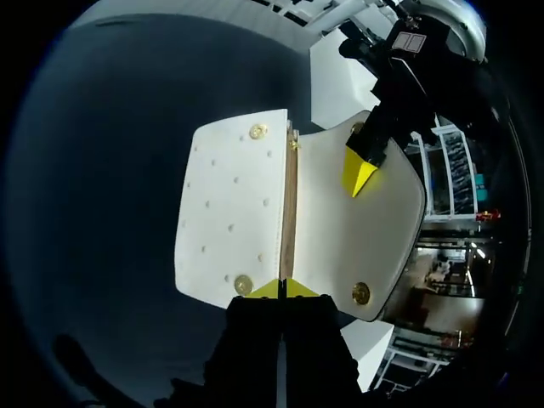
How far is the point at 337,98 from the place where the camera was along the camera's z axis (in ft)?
1.126

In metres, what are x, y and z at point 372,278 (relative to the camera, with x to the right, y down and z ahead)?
(0.073, 0.053, 0.123)

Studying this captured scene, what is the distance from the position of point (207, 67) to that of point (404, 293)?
4374mm

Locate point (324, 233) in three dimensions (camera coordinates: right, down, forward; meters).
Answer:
(0.042, 0.022, 0.175)

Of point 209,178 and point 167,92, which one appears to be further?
point 167,92

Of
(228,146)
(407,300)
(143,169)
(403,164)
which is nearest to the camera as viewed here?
(403,164)

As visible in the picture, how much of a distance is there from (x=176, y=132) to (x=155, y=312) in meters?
0.295

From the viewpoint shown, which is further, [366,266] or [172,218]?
[172,218]

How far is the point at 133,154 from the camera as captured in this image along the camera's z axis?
196 millimetres

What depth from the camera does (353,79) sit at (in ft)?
1.017

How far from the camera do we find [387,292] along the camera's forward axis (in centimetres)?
10.9

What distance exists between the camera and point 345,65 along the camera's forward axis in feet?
1.054

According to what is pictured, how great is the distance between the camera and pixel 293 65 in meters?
0.396

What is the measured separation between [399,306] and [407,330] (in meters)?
0.766

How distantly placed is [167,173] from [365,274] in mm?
285

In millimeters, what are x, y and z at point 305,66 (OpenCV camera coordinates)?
(75, -450, 424)

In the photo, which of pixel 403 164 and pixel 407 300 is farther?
pixel 407 300

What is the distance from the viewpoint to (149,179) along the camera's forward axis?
214 millimetres

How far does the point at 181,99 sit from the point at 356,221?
12.99 inches

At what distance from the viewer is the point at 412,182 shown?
0.349 feet

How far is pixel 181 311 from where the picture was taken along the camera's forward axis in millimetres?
229

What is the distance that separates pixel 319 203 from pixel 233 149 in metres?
0.102

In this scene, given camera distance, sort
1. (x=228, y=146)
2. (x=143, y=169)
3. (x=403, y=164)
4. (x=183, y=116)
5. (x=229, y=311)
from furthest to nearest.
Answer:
(x=183, y=116) → (x=143, y=169) → (x=228, y=146) → (x=403, y=164) → (x=229, y=311)
